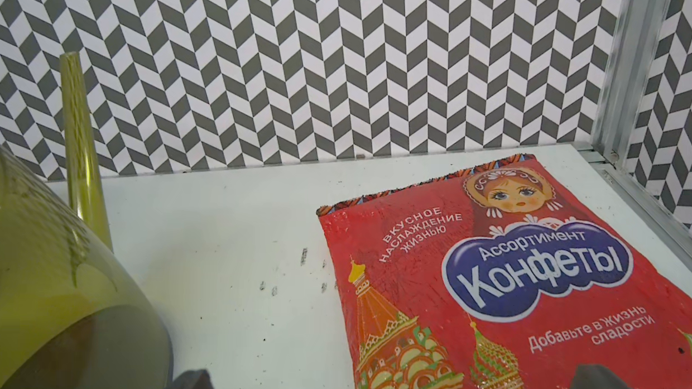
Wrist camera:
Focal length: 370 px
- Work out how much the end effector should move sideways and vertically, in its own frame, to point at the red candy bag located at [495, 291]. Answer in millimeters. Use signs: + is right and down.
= [70, 75]
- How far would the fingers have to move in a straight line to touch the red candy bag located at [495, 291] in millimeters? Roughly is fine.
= 149
